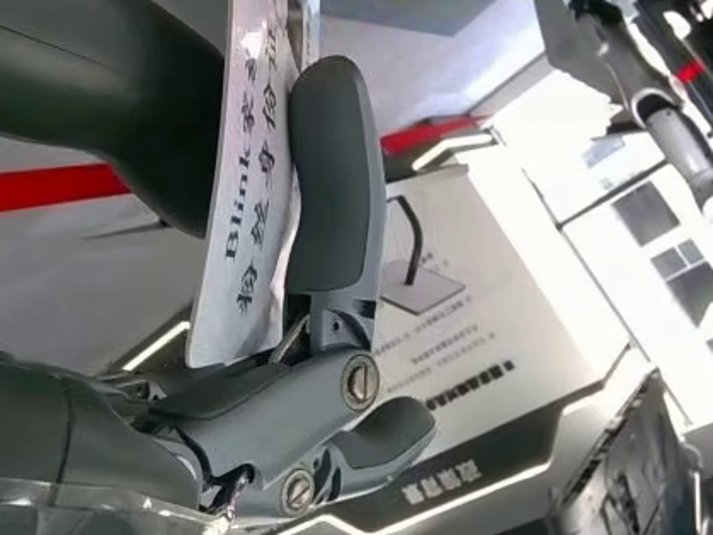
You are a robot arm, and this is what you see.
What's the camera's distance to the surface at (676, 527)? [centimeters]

298.9 centimeters

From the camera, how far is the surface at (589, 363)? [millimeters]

4179 millimeters

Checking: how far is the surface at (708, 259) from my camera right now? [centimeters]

443.6 centimeters

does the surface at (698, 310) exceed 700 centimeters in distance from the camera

No

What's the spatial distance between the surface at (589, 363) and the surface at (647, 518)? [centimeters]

150.7 centimeters

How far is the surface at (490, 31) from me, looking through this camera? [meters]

4.295 meters

